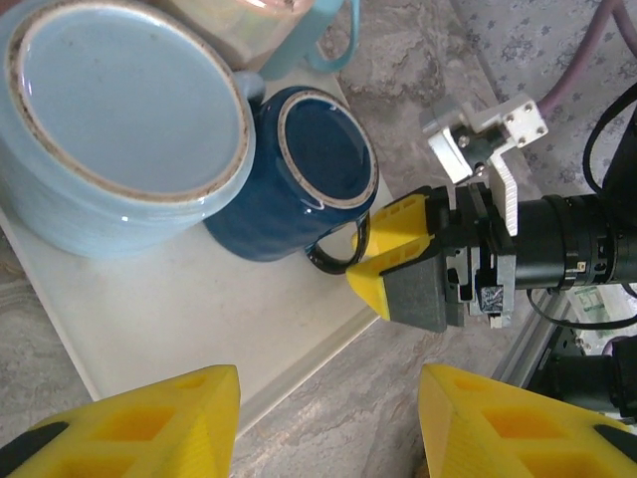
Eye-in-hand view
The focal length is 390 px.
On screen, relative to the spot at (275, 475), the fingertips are higher.
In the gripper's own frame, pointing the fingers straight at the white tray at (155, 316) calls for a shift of 96 millimetres to the left and 60 millimetres down.
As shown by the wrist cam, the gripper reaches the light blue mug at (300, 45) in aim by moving up.
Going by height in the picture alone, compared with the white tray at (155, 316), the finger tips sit lower.
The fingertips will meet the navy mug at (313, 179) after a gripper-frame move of 8 millimetres to the left, 12 millimetres up and 127 millimetres forward.
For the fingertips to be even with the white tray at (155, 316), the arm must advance 107 millimetres.
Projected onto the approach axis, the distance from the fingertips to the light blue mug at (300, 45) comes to 251 millimetres.
